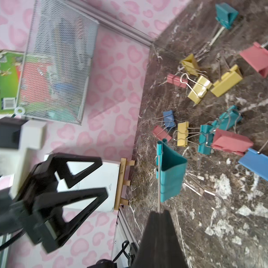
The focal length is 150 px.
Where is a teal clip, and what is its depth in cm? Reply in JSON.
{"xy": [171, 172], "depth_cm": 12.0}
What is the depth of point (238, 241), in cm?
21.3
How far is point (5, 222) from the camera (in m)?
0.18
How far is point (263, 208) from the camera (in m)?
0.19
